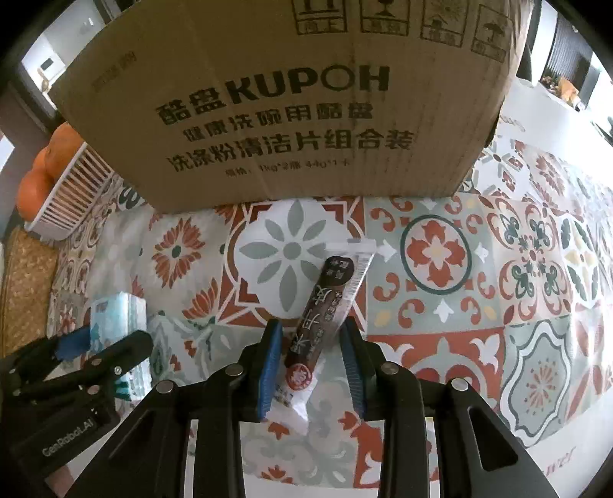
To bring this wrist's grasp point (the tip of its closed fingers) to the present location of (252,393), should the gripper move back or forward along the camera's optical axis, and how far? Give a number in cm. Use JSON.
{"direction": "back", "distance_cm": 6.4}

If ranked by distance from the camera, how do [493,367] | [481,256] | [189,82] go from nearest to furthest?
[189,82], [493,367], [481,256]

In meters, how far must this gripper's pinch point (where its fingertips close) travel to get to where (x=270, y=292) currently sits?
0.034

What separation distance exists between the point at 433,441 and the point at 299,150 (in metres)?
0.182

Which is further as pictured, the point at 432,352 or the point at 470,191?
the point at 470,191

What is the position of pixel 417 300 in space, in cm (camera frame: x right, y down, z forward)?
(6.2, 2.1, 12.6)

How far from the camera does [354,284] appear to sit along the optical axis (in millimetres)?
120

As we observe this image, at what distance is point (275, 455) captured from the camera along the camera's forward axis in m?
0.105

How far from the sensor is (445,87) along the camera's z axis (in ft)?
0.210

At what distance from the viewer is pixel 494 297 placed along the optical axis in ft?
0.386

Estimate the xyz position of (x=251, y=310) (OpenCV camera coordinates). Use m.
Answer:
(-0.036, 0.028, 0.138)

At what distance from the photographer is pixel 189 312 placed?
143 millimetres

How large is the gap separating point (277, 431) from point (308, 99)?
0.168 m

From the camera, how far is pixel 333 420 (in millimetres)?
109

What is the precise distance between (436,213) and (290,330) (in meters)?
0.122

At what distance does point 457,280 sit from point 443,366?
5.3 centimetres

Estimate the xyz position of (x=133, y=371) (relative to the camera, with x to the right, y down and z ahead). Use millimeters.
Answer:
(-114, 69, 109)

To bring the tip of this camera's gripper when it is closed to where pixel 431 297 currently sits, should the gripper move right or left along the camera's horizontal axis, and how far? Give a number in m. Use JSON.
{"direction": "right", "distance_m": 0.070}

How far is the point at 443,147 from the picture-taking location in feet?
0.319

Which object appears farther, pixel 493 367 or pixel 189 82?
pixel 493 367

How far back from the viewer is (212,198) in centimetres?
15.1

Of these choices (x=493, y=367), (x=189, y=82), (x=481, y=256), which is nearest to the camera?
(x=189, y=82)

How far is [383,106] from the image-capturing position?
80 millimetres

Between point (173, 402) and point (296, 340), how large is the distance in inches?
2.64

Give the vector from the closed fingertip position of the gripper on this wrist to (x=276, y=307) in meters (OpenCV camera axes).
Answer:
(-0.021, -0.011, 0.007)

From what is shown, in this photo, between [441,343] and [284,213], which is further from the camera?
[284,213]

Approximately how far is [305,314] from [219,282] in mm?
66
